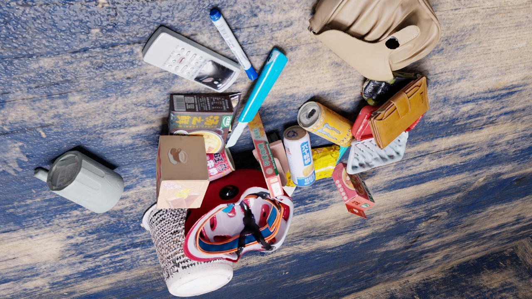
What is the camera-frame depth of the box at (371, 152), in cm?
83.0
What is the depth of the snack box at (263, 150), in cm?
70.4
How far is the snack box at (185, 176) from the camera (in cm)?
66.0
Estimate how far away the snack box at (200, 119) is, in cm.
68.1
